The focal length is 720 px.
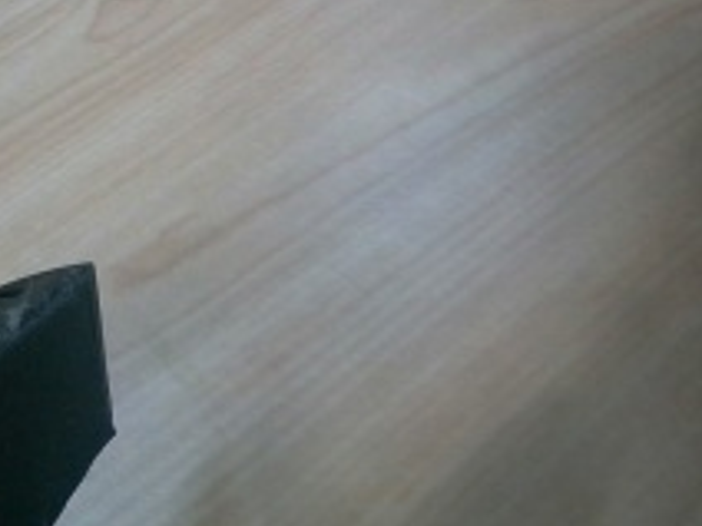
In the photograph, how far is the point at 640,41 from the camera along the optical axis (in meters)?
0.170

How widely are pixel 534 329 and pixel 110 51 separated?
11.1 cm

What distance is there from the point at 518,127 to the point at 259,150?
0.184 feet

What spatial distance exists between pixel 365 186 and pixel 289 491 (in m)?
0.063

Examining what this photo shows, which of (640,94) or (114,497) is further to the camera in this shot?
(640,94)

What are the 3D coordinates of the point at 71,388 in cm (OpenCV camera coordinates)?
(-3.2, 1.4, 8.3)

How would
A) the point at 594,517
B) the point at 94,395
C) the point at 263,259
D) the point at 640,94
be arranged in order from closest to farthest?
the point at 94,395, the point at 594,517, the point at 263,259, the point at 640,94

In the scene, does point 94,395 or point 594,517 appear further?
point 594,517

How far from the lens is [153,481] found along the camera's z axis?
0.399 ft

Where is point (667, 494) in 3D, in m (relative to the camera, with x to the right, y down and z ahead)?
(0.055, 0.040, 0.122)

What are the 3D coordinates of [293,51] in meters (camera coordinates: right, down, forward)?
(-0.013, -0.048, 0.165)

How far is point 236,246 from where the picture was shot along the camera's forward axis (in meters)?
0.142

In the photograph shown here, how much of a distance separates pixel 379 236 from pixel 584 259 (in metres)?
0.041

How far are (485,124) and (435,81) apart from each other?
1.6 centimetres

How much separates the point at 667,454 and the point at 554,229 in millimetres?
48

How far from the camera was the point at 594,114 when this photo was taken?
15.9cm

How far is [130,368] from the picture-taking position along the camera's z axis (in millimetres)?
131

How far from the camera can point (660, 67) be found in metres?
0.166

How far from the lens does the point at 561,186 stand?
0.493ft

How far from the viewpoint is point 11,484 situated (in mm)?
72

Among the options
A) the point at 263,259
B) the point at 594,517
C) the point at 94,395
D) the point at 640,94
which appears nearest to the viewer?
the point at 94,395

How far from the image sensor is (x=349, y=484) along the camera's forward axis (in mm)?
122
